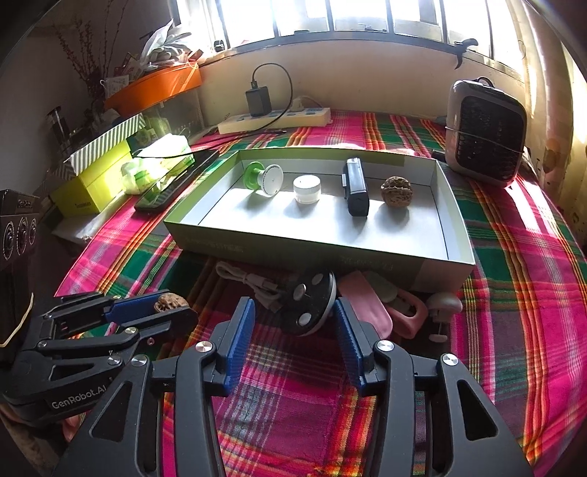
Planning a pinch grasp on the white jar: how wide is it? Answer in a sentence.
I'd put it at 2.6 cm.

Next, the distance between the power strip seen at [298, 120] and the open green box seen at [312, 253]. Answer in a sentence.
I get 35.9 cm.

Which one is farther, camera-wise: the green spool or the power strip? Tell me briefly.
Farther: the power strip

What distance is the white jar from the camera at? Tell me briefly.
20.4 cm from the camera.

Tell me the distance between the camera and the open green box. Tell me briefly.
Around 14.0 cm.

